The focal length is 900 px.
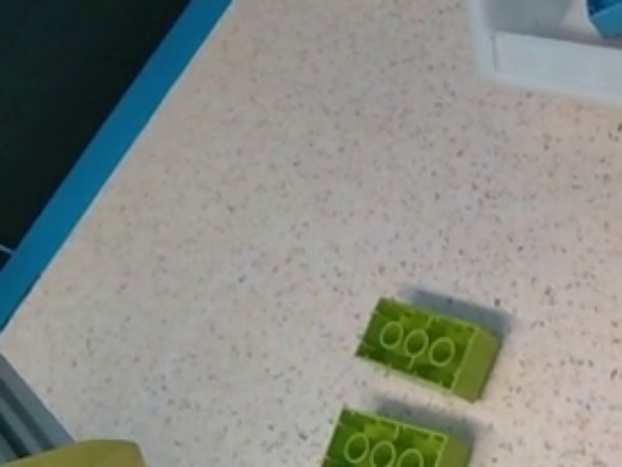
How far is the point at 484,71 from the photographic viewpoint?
45.3cm

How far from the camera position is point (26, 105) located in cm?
74.8

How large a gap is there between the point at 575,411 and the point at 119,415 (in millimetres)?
300

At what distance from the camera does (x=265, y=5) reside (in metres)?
0.684

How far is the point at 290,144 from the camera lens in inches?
23.10

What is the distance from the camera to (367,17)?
1.955 ft

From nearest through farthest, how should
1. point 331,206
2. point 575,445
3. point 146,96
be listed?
point 575,445
point 331,206
point 146,96

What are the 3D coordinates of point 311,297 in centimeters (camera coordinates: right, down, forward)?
(0.1, 3.5, 51.0)

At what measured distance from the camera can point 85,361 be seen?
622mm

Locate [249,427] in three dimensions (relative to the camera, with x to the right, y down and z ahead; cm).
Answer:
(-3.0, 10.2, 49.7)

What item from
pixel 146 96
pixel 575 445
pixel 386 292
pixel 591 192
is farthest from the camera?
pixel 146 96

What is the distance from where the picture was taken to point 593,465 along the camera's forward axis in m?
0.358

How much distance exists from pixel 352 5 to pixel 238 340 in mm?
242

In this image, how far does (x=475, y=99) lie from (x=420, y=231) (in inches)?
3.27

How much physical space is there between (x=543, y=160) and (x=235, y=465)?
225 mm

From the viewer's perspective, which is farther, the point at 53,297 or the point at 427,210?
the point at 53,297

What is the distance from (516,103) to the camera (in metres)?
0.472

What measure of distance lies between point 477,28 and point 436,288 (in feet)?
0.441

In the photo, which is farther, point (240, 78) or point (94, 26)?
point (94, 26)

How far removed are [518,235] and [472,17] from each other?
0.114 meters

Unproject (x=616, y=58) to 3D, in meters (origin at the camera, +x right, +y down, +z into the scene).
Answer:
(0.136, -0.078, 0.381)

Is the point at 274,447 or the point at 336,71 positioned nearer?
the point at 274,447

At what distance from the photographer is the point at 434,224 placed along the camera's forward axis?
18.63 inches
